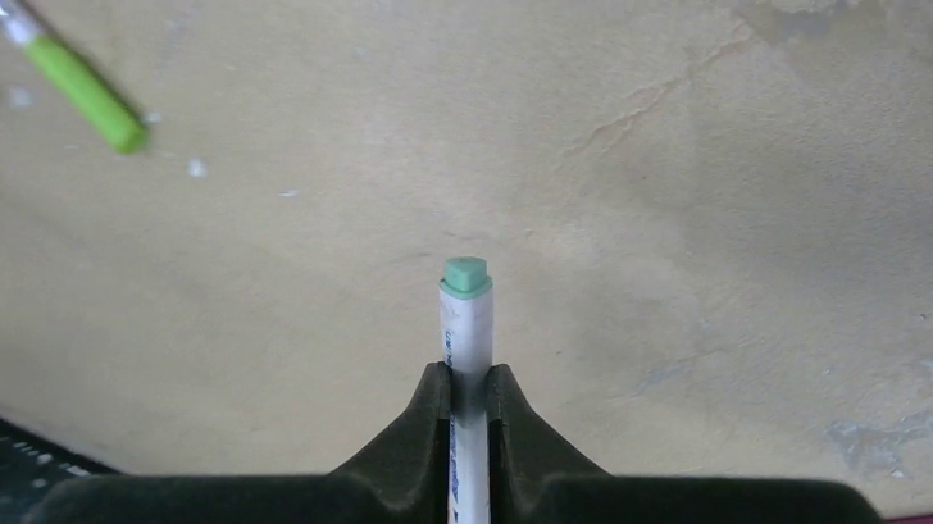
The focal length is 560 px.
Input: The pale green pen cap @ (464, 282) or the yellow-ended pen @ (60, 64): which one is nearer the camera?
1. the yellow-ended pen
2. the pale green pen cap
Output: 2
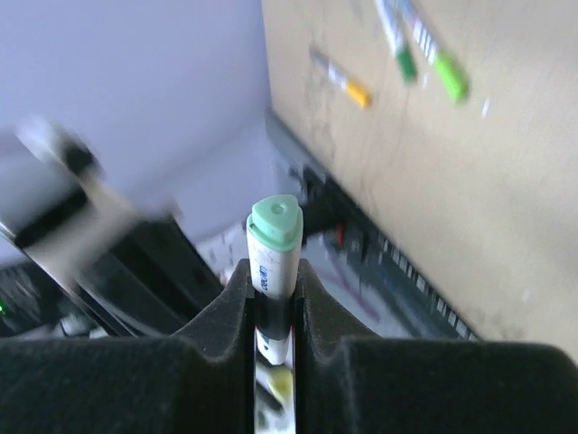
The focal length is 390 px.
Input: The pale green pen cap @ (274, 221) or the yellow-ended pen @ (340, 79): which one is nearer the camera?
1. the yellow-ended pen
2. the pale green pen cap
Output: 2
